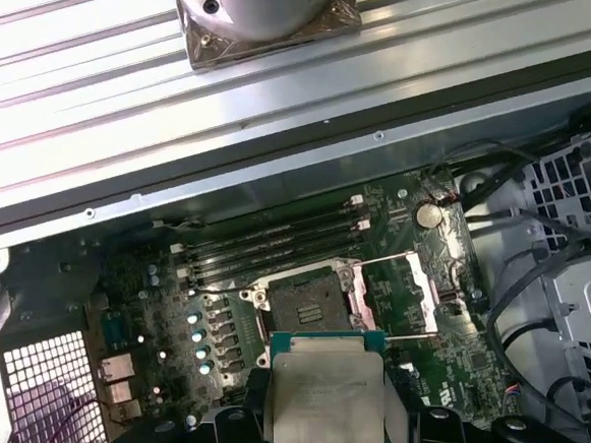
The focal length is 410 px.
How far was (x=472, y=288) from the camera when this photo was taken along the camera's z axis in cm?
32.1

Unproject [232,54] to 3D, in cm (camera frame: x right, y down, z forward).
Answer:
(-5.6, -14.9, 36.3)

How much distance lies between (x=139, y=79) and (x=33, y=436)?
0.955 feet

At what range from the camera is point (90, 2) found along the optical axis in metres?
0.378

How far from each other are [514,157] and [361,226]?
14.9 centimetres

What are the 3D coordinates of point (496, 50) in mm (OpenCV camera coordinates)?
(181, -154, 358)

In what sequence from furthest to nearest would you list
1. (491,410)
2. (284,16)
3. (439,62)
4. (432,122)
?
1. (439,62)
2. (284,16)
3. (491,410)
4. (432,122)

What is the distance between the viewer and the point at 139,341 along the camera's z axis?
32.4cm

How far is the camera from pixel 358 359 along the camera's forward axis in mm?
155

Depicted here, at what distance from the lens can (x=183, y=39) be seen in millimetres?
372

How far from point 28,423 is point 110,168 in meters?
0.215

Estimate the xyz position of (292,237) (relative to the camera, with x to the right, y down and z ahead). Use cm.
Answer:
(-0.2, 1.3, 32.9)

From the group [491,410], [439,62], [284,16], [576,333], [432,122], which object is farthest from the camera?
[439,62]

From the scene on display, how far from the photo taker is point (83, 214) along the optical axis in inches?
7.37

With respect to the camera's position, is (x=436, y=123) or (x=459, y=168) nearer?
(x=436, y=123)

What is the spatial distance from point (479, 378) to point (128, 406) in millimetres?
276

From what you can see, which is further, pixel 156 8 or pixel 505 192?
pixel 156 8

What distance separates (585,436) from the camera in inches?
11.71

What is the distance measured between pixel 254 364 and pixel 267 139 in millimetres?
205

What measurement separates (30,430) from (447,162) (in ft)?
1.135

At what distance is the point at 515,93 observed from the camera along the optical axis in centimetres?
18.4

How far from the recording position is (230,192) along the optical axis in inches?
10.13

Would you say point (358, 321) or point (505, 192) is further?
point (505, 192)
